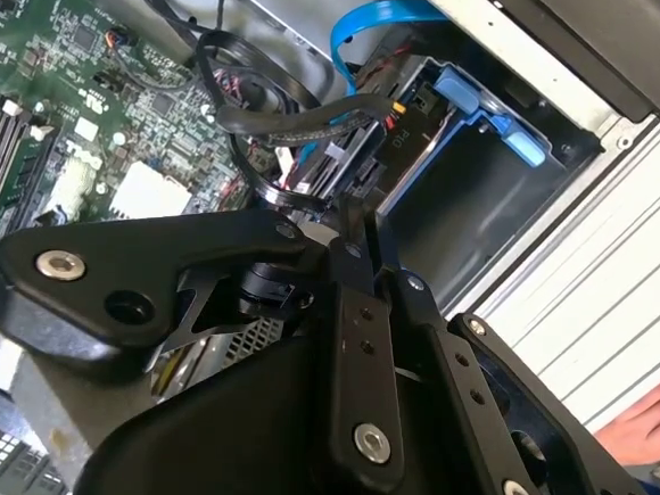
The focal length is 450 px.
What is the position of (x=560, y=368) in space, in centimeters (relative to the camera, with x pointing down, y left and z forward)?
(10.6, -20.3, 39.0)

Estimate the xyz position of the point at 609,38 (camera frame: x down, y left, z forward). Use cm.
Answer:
(-6.4, -8.6, 13.4)

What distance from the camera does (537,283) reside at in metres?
0.359

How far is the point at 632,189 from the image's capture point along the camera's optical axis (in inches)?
12.66

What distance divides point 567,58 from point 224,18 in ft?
0.721

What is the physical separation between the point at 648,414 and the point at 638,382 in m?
0.171

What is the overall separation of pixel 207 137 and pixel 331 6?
140 millimetres

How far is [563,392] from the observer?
1.314 ft

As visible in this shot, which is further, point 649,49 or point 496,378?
point 649,49

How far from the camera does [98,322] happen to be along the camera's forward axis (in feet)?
0.218

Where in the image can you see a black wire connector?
[366,172]

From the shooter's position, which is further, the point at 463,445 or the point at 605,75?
the point at 605,75

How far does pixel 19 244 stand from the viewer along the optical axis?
71mm

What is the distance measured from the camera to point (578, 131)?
155 millimetres

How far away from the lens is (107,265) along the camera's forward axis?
0.251 ft

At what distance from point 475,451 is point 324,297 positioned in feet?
0.145

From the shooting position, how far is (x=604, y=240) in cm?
33.9

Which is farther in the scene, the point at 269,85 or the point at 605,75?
the point at 269,85
